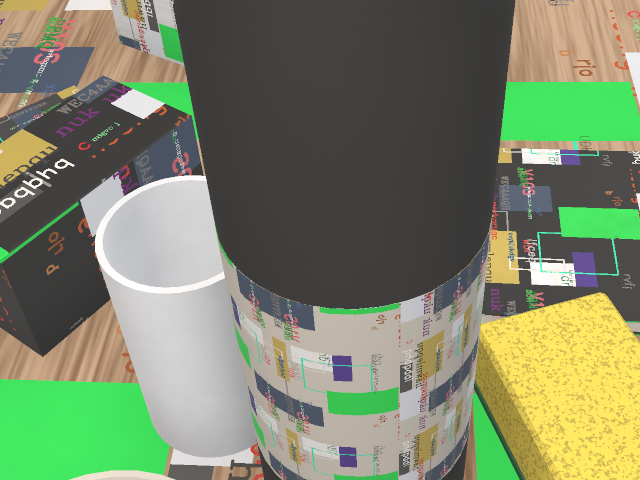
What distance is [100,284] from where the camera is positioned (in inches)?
18.16

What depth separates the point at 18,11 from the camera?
69.0 centimetres

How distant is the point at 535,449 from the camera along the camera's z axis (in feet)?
1.171

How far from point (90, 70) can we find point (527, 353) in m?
0.385

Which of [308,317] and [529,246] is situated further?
[529,246]

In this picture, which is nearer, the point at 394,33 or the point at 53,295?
the point at 394,33

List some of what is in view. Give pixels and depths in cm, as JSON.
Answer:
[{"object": "mug", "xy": [177, 321], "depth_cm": 33.6}]

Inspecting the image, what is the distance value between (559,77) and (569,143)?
6.8 centimetres

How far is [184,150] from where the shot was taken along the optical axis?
0.473m

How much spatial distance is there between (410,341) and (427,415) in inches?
1.77

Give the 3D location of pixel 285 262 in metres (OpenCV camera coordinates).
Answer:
(-0.010, 0.006, 0.249)

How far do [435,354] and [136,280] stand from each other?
15.6 cm

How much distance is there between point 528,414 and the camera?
1.189 feet

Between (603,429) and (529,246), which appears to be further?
(529,246)

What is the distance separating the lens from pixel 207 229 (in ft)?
1.273

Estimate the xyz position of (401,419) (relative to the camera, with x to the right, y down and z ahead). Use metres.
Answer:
(0.027, 0.060, 0.299)

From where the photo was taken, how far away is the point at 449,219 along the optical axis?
24.3 centimetres

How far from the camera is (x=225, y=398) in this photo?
37.4cm
